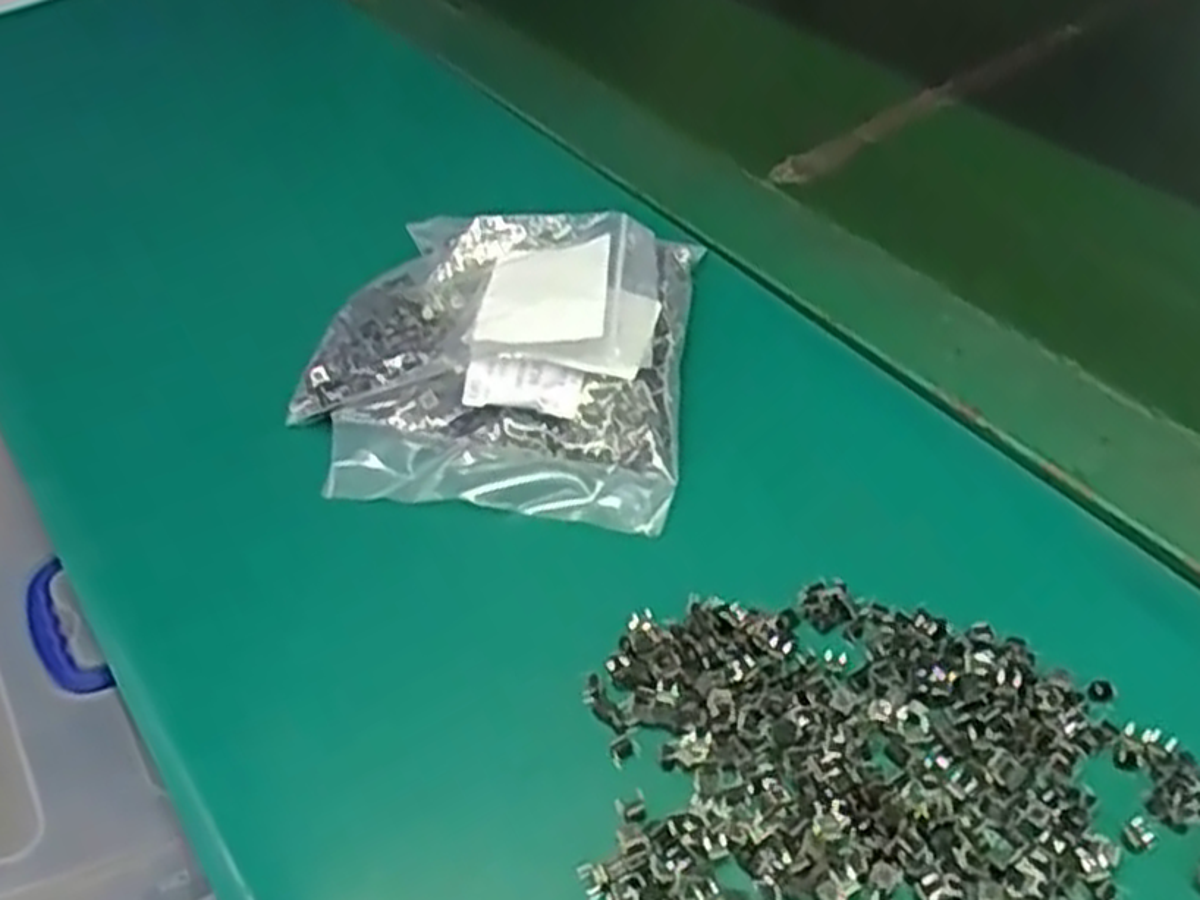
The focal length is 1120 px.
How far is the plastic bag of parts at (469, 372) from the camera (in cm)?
44.6
